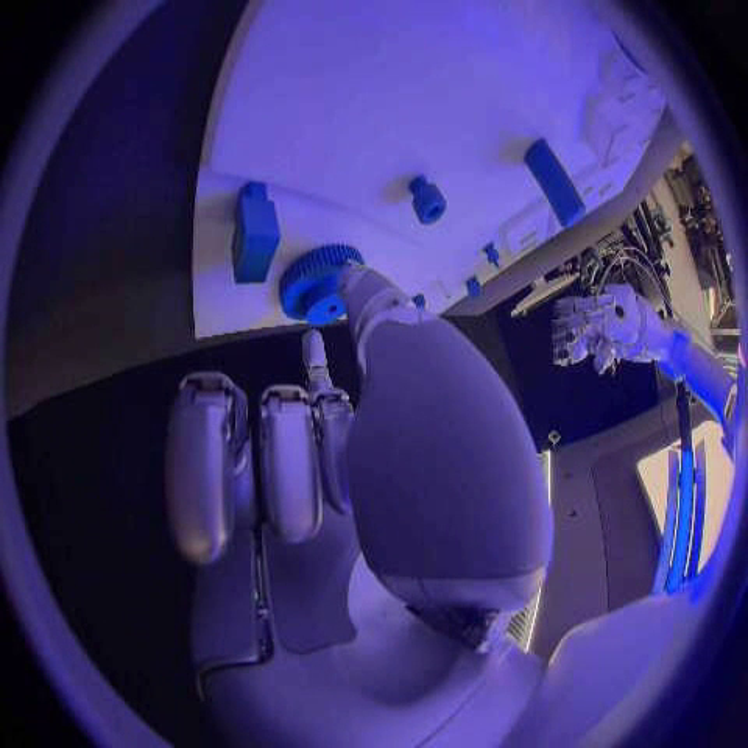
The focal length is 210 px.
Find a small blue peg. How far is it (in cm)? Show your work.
Pixel: (426, 198)
Endpoints: (415, 176), (437, 221)
Size in pixels = sqrt((437 - 415)**2 + (221 - 176)**2) = 50 px
Real size ~ 1.8 cm
Depth = focal length * real size / size in pixels = 210 * 1.8 / 50 = 7.6 cm
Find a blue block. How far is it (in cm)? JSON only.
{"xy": [254, 231], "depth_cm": 5.4}
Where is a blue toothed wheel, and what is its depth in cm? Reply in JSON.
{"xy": [320, 281], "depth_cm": 11.5}
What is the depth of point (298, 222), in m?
0.082
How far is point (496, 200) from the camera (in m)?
0.108
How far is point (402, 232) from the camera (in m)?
0.110
